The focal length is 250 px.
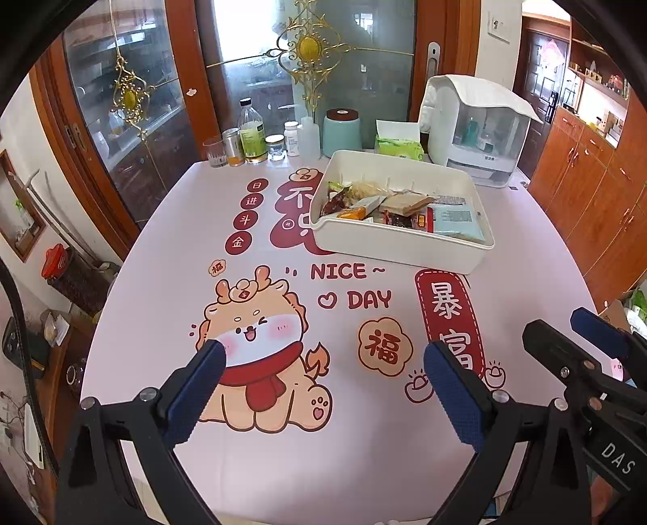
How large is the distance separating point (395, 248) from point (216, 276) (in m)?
0.30

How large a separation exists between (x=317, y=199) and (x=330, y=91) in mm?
416

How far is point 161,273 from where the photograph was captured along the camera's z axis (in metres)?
0.42

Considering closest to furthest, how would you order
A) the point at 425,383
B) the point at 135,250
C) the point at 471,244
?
the point at 425,383
the point at 471,244
the point at 135,250

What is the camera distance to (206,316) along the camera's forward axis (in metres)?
0.36

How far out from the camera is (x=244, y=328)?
0.35m

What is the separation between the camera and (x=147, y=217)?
0.94m

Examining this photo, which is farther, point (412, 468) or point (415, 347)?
point (415, 347)

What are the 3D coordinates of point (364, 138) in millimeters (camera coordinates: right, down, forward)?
(132, -421, 682)

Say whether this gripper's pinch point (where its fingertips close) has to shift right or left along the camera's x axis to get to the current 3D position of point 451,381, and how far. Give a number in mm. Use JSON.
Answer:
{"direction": "right", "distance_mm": 48}

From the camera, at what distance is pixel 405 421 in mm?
262

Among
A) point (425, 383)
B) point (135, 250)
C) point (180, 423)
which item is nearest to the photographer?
point (180, 423)

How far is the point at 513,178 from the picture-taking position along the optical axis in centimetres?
60.6

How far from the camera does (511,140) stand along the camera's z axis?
0.43 metres

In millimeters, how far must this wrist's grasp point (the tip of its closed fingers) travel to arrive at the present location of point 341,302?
241

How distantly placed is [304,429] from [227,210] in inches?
18.18

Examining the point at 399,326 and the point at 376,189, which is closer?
the point at 399,326

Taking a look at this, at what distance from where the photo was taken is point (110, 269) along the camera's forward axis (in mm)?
1080

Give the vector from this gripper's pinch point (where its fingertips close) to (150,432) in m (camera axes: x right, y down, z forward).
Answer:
(-0.049, 0.011, -0.083)

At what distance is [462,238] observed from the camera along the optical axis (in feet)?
1.15

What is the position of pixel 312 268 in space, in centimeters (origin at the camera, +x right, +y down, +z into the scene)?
(-1.6, -0.9, 41.1)

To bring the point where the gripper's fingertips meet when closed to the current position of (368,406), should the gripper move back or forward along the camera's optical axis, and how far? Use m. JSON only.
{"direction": "forward", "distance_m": 0.148}

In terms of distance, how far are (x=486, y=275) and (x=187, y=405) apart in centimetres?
47.4

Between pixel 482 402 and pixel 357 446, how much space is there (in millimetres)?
250

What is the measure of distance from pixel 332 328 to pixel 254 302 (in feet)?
0.42

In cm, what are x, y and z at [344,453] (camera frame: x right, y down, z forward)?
(2.7, 21.6, 24.3)

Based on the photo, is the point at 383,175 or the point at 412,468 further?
the point at 383,175
